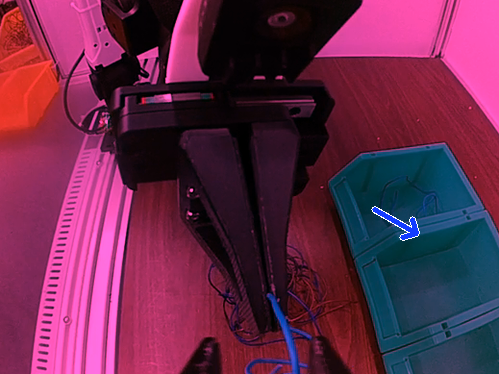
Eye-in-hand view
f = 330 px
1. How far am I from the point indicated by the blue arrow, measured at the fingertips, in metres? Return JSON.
{"estimate_m": 0.301}
